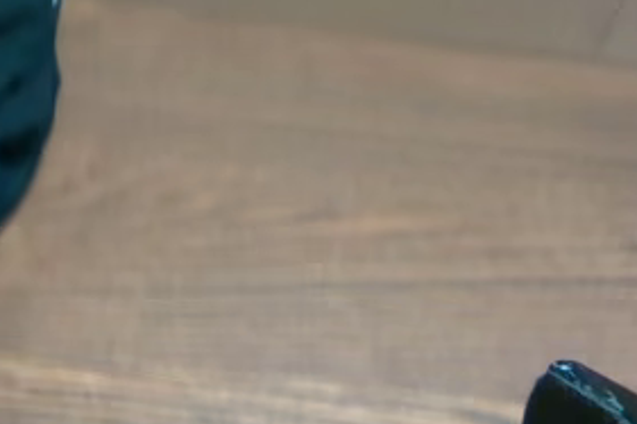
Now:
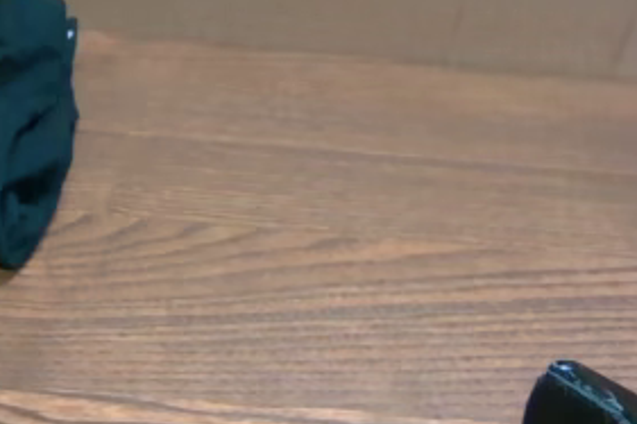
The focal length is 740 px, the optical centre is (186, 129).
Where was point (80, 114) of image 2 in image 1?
[63, 79]
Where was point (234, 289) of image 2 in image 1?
[215, 260]
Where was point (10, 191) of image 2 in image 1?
out of view
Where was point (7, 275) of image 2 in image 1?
out of view
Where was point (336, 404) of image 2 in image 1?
[314, 377]
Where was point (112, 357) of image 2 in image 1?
[89, 324]
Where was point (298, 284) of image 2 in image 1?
[279, 257]
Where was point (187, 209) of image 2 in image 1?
[169, 179]
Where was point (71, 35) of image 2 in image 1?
out of view
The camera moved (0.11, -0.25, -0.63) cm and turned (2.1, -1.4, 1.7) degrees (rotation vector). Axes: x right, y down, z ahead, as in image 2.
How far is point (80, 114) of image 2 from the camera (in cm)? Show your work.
In image 1: (63, 79)
Lens distortion: small
Corrected for the turn = (63, 79) rotated by (-2.1, 1.4, -1.7) degrees = (81, 110)
Parallax in y = 110 − 114 = -4 px, too small to triangulate
Estimated depth ≈ 49.6 cm
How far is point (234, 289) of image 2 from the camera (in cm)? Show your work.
In image 1: (215, 260)
Lens distortion: small
Corrected for the turn = (215, 260) rotated by (-2.1, 1.4, -1.7) degrees = (238, 287)
Parallax in x = 238 − 234 = 4 px, too small to triangulate
Estimated depth ≈ 36.3 cm
